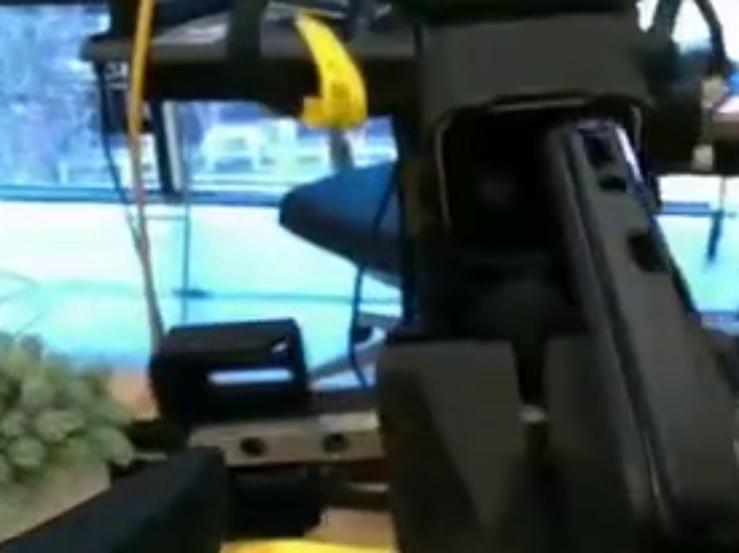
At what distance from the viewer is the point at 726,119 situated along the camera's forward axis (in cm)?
100.8

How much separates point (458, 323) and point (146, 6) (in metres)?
0.85

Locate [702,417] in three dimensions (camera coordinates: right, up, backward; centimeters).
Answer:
(3.7, -1.6, -9.5)

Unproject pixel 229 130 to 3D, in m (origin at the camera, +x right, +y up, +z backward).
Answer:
(-0.552, 0.576, -3.545)

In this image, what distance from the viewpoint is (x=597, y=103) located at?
7.83 inches

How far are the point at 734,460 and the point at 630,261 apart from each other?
34 millimetres

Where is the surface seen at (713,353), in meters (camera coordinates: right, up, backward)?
(0.042, -0.009, -0.104)

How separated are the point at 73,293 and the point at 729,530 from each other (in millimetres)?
3531

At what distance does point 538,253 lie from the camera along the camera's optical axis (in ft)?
0.65

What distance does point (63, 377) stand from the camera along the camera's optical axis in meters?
0.61

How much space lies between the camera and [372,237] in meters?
2.14

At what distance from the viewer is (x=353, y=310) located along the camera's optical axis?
2.75m

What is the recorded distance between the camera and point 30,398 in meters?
0.59

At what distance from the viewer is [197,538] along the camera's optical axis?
0.296 ft

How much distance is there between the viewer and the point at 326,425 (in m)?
0.20
